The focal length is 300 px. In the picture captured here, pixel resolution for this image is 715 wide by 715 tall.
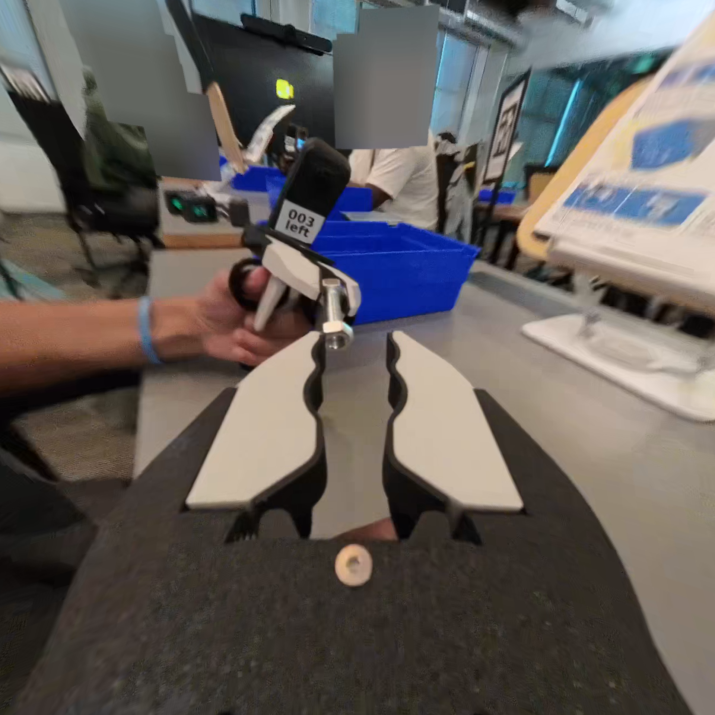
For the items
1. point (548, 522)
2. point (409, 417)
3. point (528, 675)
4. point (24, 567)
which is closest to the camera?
point (528, 675)

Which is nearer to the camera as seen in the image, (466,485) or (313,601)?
(313,601)

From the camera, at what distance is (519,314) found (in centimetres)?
51.8

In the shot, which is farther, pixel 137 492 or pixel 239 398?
pixel 239 398

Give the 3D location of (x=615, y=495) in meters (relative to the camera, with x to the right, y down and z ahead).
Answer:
(0.194, 0.103, 0.226)

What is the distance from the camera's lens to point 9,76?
1726mm

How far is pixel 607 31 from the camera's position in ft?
12.639

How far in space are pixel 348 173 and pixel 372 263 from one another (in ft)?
0.416

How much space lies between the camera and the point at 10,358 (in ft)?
0.821

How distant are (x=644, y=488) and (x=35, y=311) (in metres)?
0.527

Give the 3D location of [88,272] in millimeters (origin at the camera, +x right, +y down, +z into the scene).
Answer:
(-2057, -654, 2297)

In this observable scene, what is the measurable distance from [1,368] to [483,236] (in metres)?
1.414

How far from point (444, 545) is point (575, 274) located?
454mm

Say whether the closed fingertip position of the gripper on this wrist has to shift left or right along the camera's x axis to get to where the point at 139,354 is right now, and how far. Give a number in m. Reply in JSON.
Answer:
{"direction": "left", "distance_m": 0.204}

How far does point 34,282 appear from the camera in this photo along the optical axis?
6.813 feet

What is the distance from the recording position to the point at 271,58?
2.962 m

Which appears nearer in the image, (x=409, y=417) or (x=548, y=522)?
(x=548, y=522)

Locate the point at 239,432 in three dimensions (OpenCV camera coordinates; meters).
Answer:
(-0.031, 0.020, 0.078)

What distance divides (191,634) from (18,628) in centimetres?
19.5

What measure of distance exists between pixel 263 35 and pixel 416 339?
401.7 cm

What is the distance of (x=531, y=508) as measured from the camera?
2.43 inches

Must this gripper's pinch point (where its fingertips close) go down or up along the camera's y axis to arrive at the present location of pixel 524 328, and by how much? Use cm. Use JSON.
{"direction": "up", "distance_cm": 3.5}

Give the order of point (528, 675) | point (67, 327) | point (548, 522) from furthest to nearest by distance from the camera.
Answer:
point (67, 327) > point (548, 522) > point (528, 675)

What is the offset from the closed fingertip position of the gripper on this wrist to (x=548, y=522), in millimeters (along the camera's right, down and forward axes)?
(38, 42, -84)

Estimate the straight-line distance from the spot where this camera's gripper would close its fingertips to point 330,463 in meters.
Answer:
0.128

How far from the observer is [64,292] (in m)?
2.003

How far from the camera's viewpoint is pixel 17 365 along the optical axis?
0.828 feet
